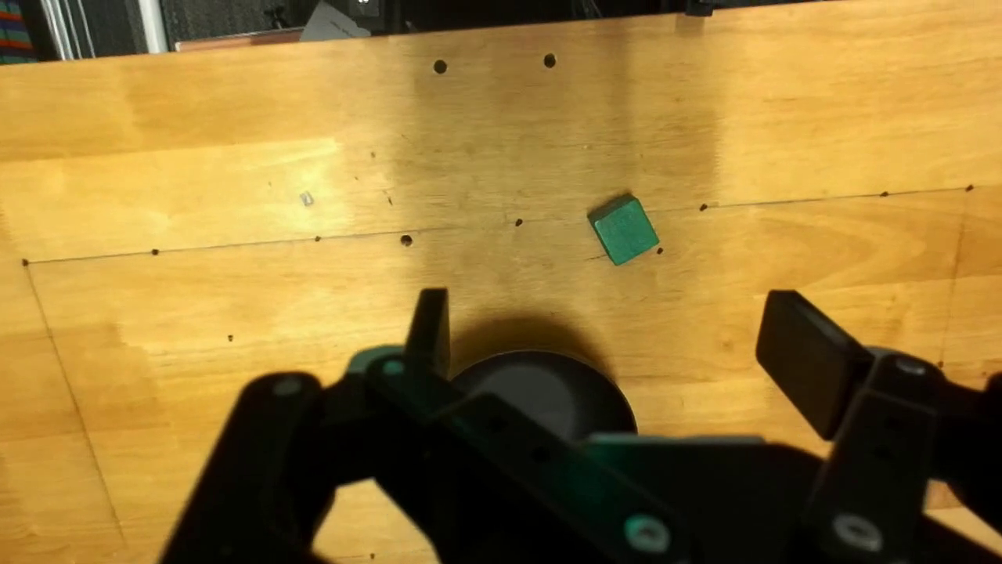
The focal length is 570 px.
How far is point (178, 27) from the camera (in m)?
0.977
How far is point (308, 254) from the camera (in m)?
0.465
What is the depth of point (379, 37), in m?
0.429
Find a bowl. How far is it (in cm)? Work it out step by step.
Location: (540, 388)
Endpoints: (485, 358), (636, 429)
Apparent span = √((636 - 485)² + (429 - 358)²) = 167 px
True span ≈ 14.0 cm
Distance from the camera = focal length · true span / apparent span = 570 · 14.0 / 167 = 47.8 cm
